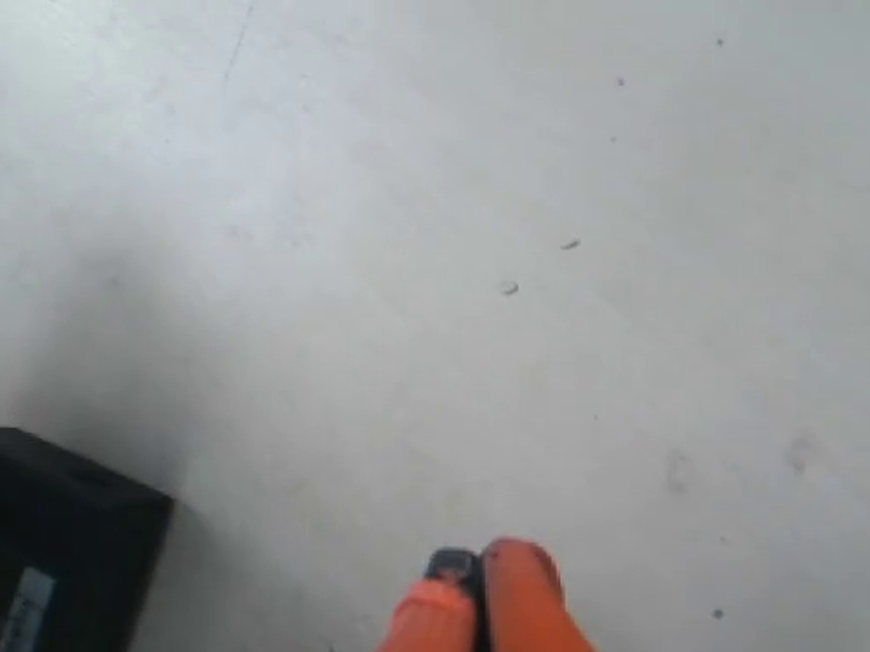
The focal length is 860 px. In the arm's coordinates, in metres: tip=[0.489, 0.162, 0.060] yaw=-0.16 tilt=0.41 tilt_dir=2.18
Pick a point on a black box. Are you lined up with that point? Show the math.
Black box: pixel (47, 539)
Going straight down, the gripper lands at: (579, 500)
Gap right in the picture ≈ -0.123 m
Gap up in the picture ≈ -0.014 m
Picture right, in the arm's axes = (cos(yaw), sin(yaw)) = (cos(-0.16), sin(-0.16)) = (0.987, -0.159)
Picture up, in the arm's axes = (-sin(yaw), cos(yaw)) = (0.159, 0.987)
Move = gap right × picture right + gap up × picture up = -0.123 × (0.987, -0.159) + (-0.014) × (0.159, 0.987) = (-0.124, 0.006) m
Target = tip + move = (0.489, 0.162) + (-0.124, 0.006) = (0.365, 0.168) m
Distance to move = √((-0.124)² + 0.006²) = 0.124 m
Lined up (within 0.02 m)? 0.124 ≥ 0.02, so no
